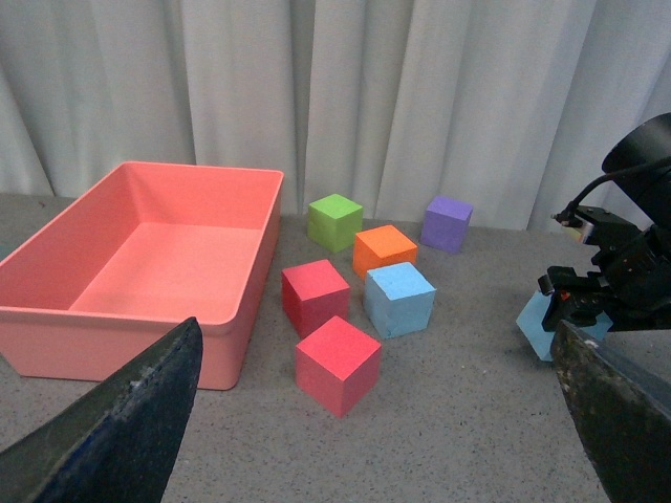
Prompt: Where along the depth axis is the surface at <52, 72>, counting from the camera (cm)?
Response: 64.7

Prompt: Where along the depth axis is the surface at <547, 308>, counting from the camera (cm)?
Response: 42.1

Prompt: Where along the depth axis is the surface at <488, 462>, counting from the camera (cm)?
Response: 36.9

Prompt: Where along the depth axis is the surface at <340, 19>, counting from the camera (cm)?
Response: 54.7

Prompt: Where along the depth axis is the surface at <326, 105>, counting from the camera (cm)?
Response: 61.3

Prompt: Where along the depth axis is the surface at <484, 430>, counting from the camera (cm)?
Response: 39.6

